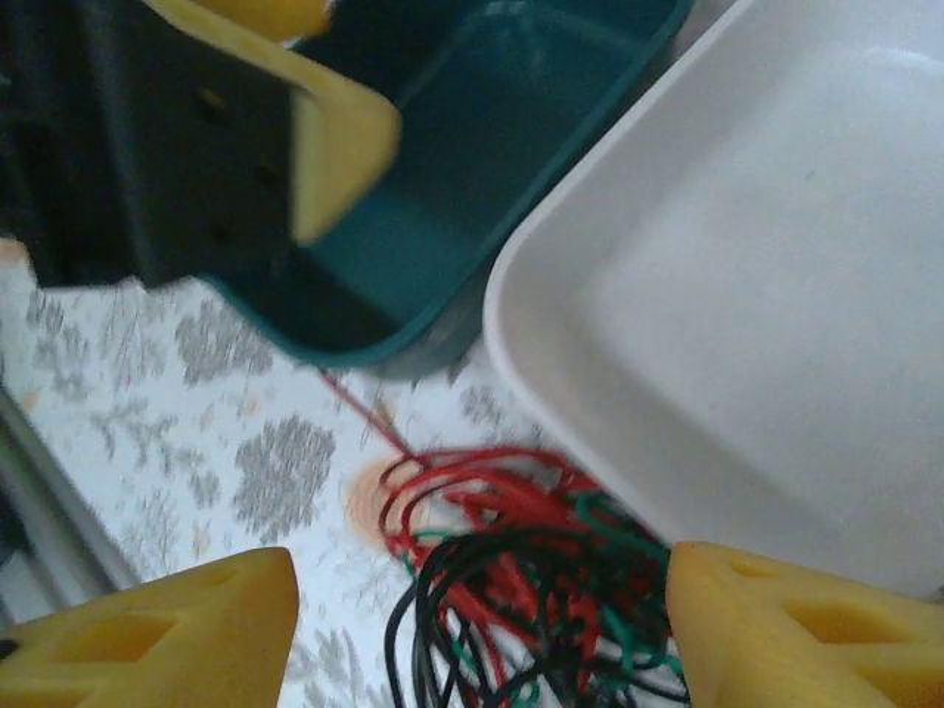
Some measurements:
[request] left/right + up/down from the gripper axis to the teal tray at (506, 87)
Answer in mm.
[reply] 18 right, 71 up
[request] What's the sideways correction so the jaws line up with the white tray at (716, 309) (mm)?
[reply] 103 right
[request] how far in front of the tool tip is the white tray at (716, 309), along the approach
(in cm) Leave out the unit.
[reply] 16
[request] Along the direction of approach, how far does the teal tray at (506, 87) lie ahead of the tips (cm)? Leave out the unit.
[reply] 28
